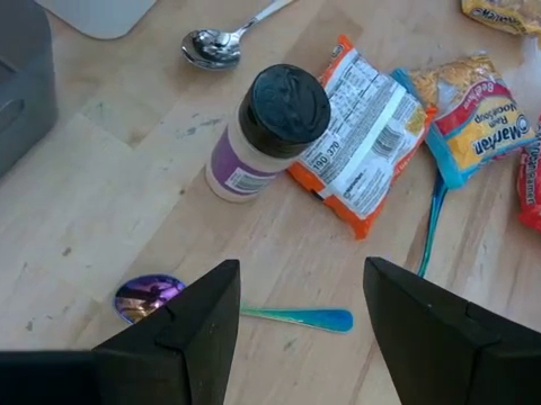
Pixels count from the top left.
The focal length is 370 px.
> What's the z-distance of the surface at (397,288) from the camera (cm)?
The depth is 8.4 cm.
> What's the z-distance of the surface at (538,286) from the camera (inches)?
It's roughly 14.3 in from the lens.
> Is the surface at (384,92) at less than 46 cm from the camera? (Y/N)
Y.
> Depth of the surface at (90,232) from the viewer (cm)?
23.4 cm from the camera.
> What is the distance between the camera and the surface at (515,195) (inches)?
It's roughly 15.3 in from the lens.
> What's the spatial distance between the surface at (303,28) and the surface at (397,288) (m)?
~0.320 m
